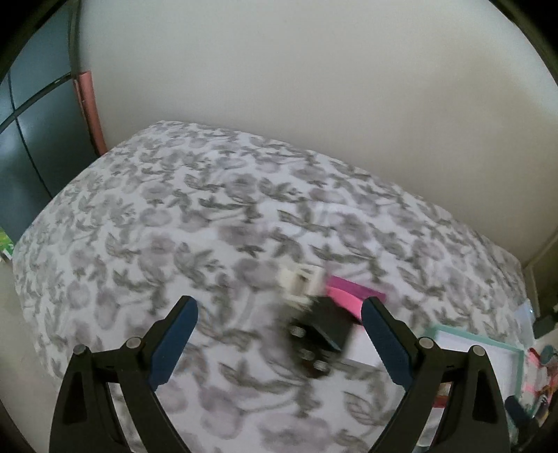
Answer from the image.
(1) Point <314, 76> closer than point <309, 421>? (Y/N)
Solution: N.
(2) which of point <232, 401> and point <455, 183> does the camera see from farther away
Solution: Point <455, 183>.
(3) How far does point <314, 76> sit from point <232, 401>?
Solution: 59.4 cm.
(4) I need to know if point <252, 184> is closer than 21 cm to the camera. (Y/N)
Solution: N.
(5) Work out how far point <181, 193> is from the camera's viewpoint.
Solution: 36.6 cm.
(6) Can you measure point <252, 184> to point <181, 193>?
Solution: 13.5 cm.
